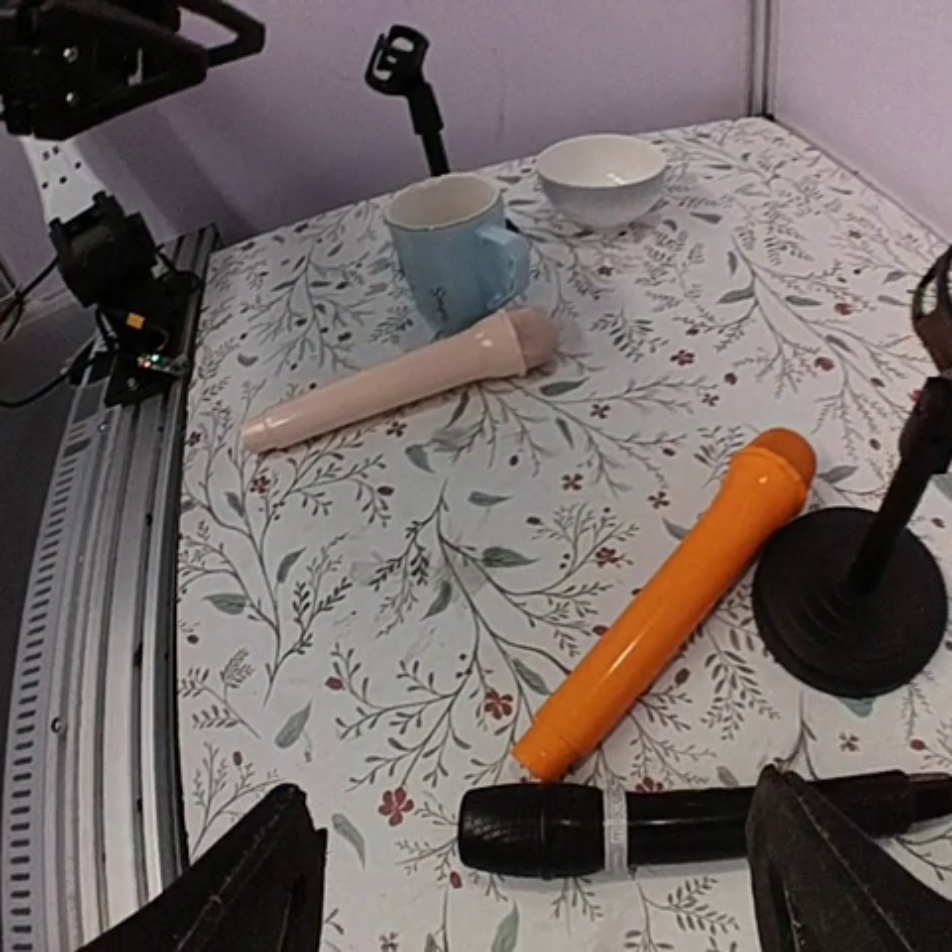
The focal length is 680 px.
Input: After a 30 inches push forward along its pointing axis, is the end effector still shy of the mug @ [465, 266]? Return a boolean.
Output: False
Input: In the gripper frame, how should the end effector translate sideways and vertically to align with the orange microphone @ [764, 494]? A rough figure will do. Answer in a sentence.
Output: Move 5 inches right and 3 inches down.
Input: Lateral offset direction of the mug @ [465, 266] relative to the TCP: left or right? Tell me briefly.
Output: Left, I think.
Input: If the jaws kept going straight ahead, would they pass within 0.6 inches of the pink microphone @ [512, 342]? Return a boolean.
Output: False
